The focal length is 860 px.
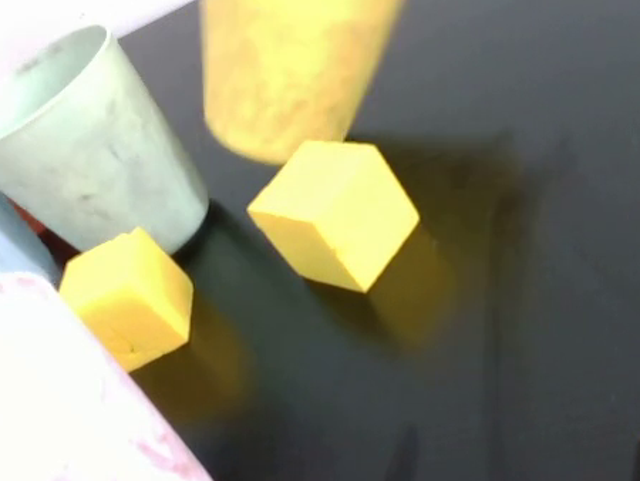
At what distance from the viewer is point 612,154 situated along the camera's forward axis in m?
0.229

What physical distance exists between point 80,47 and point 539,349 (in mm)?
209

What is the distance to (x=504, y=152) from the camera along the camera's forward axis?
9.93 inches

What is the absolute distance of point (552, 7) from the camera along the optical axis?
29.1cm

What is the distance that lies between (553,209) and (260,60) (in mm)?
98

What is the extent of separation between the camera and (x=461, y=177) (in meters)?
0.256

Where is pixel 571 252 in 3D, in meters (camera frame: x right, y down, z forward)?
(0.063, 0.003, 0.213)

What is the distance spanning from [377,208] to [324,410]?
0.190ft

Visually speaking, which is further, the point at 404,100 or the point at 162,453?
the point at 404,100

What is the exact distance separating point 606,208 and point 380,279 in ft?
0.211

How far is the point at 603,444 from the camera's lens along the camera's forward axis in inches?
6.85

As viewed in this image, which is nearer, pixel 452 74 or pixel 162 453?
pixel 162 453

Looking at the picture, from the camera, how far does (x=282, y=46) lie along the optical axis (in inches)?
10.05

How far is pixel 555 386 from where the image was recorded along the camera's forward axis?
0.189 meters

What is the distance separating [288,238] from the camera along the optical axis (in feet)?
0.812

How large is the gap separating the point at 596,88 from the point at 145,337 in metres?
0.156

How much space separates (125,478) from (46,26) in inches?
22.73

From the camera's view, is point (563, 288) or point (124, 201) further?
point (124, 201)

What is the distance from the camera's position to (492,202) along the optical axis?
0.241 metres

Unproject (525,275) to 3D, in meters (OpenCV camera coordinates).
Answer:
(0.052, 0.009, 0.216)

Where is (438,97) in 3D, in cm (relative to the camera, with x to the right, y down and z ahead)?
(4.0, -4.8, 29.0)
